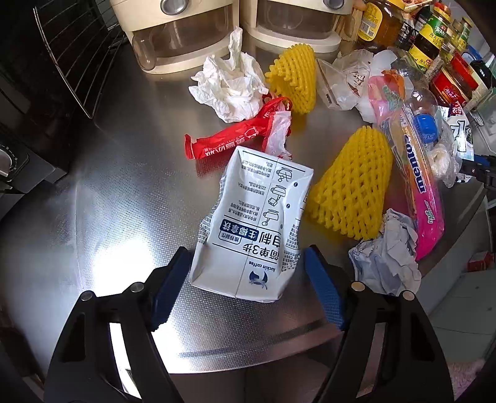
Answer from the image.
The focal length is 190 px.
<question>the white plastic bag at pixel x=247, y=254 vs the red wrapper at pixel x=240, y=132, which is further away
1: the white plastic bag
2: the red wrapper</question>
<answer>2</answer>
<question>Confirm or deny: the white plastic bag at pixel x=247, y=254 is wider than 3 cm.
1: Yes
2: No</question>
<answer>1</answer>
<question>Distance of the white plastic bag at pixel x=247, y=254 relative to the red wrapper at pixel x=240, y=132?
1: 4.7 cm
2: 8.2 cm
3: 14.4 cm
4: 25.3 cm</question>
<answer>2</answer>
